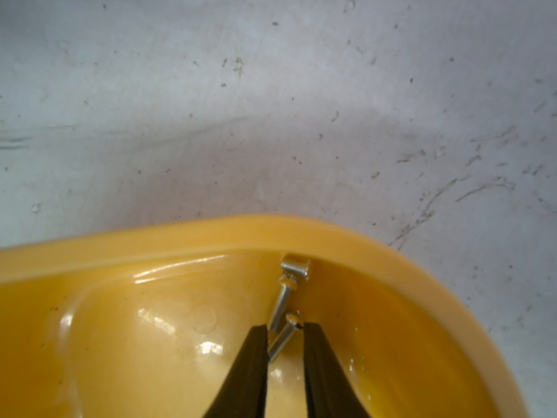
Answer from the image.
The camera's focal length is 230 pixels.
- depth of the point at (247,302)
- Roughly 10.7 cm.
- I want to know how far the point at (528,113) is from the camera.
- Roughly 10.2 cm.
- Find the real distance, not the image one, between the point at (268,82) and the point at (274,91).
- Roughly 0.4 cm.
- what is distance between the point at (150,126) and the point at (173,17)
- Roughly 4.6 cm.
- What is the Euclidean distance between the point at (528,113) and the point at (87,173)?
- Roughly 20.1 cm.
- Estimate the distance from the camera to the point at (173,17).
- Roughly 10.4 cm.
